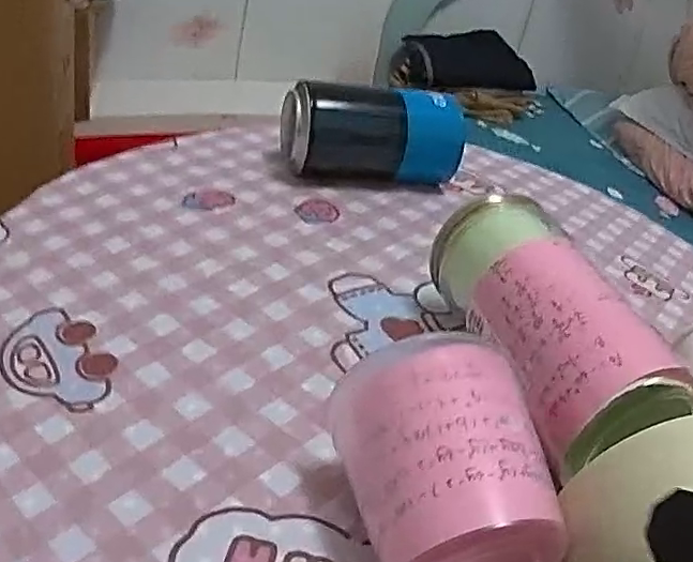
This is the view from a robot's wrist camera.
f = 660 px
Determine the distance from the point at (626,264) to the point at (166,15). Answer in metres. Digits only.
Answer:
1.44
Does the point at (388,71) sit beyond the 0.83 m mark from the camera? (Y/N)
Answer:
Y
Looking at this photo, would you say the point at (166,15) is nearer to the camera than the point at (626,264)? (Y/N)
Answer:
N
Could you tell me how far apart the point at (617,45) and the point at (388,71) really are in metres? Digits only.
Answer:
0.79
Guess how far the point at (617,45) is from the lens. Answer in metres. Digits only.
Answer:
1.90
